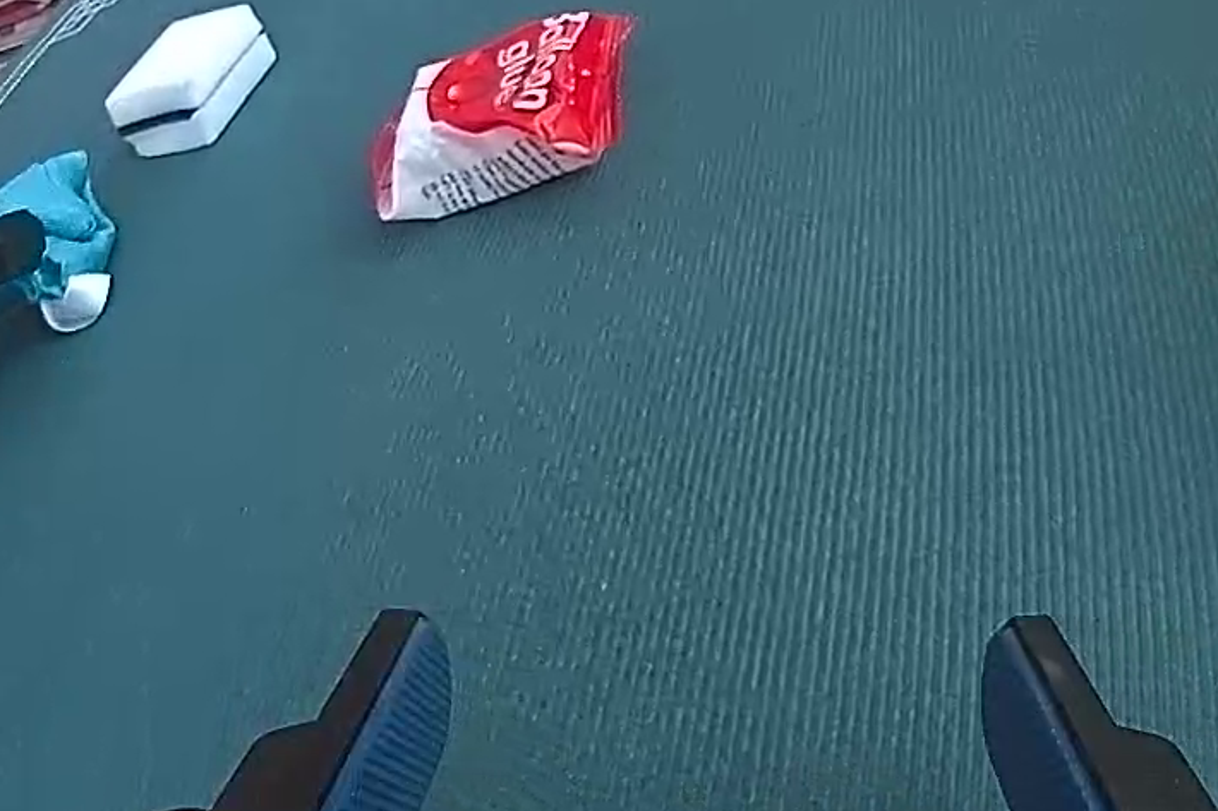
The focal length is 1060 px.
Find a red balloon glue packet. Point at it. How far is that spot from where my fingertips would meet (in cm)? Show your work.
Where the fingertips would meet: at (719, 642), depth ≈ 12.9 cm
Red balloon glue packet: at (512, 115), depth ≈ 24.0 cm
Ahead = object depth - fingertip depth = 24.0 - 12.9 = 11.1 cm
Right of the fingertips ≈ -4.8 cm
Down from the fingertips ≈ -9.2 cm
Distance = sqrt(ahead^2 + right^2 + down^2) = sqrt(11.1^2 + (-4.8)^2 + (-9.2)^2) = 15.2 cm
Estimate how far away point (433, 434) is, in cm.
21.5
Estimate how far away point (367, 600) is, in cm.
18.9
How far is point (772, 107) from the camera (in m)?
0.259
